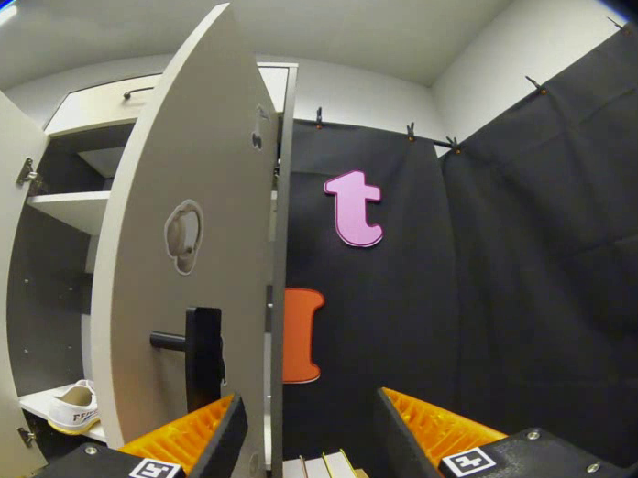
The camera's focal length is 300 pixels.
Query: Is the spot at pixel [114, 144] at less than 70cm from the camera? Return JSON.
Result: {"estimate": true}
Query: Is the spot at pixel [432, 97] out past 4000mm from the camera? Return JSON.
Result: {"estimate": false}
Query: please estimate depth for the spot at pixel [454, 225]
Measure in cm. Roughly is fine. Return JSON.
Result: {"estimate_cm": 92}
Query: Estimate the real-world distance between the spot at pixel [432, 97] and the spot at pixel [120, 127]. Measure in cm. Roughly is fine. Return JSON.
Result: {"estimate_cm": 196}
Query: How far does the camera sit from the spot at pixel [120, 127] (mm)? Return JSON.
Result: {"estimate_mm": 425}
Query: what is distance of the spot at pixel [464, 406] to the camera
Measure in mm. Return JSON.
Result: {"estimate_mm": 657}
